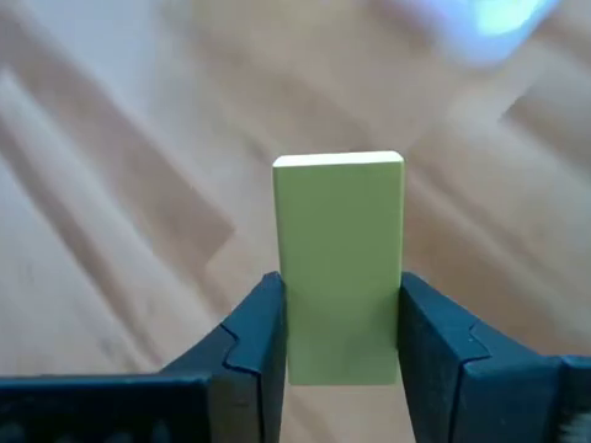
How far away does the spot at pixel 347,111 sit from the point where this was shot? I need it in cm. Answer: 22.1 centimeters
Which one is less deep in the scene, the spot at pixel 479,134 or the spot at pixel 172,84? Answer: The spot at pixel 479,134
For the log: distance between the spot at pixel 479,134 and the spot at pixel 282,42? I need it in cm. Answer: 12.6 centimeters
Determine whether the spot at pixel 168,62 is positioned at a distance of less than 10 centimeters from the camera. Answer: No
